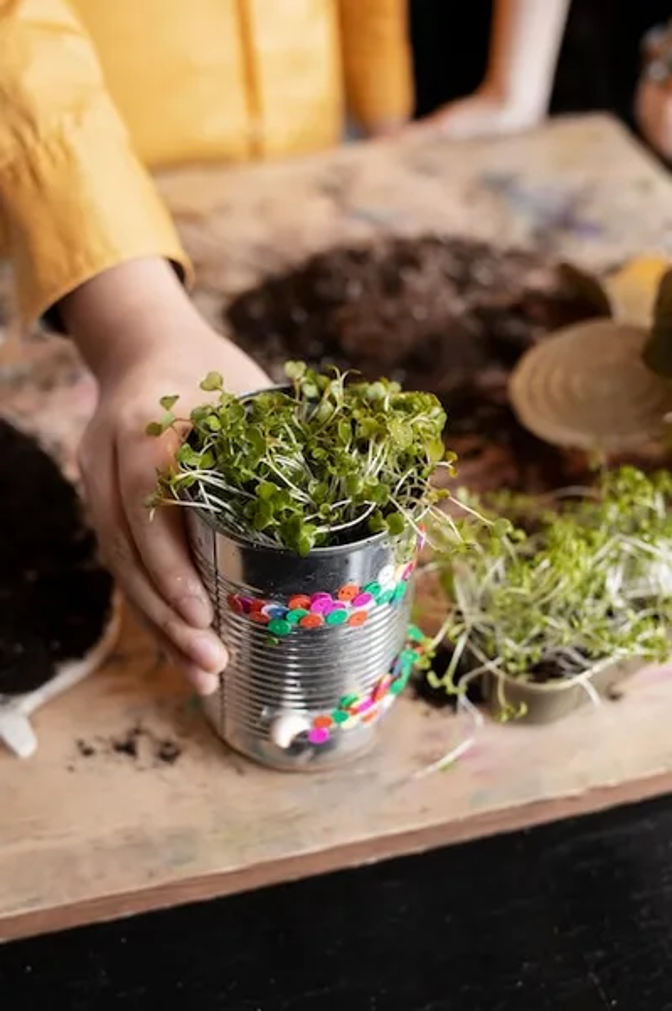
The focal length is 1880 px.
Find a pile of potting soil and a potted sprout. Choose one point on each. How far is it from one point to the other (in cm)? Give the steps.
Pile of potting soil: at (428, 334), depth ≈ 98.1 cm
Potted sprout: at (309, 551), depth ≈ 65.5 cm
Gap across the image ≈ 12.0 cm
Depth gap = 98.1 - 65.5 = 32.6 cm
Straight-line distance = sqrt(gap across the image^2 + depth gap^2) = sqrt(12.0^2 + 32.6^2) = 34.7 cm
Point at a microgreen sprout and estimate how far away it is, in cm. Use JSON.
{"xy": [312, 460], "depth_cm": 68.3}
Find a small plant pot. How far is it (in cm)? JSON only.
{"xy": [305, 644], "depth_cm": 69.4}
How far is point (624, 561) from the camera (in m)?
0.778
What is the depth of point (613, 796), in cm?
76.7
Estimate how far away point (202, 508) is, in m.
0.671
